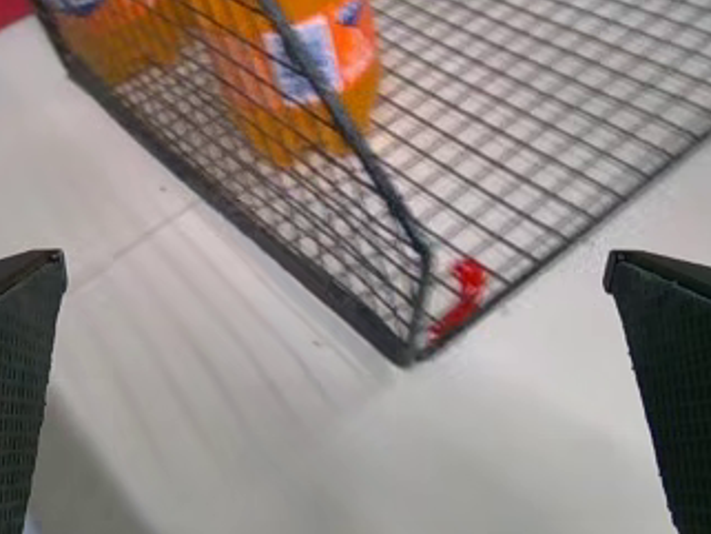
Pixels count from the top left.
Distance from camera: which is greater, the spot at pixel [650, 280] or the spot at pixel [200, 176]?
spot at pixel [200, 176]
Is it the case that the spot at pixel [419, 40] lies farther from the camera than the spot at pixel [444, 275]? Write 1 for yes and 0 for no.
1
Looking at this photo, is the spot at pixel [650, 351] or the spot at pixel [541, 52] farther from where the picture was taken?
spot at pixel [541, 52]
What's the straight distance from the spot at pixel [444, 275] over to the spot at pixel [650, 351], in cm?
18.7
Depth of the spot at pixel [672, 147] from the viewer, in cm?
30.4
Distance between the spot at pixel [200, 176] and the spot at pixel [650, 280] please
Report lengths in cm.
26.2
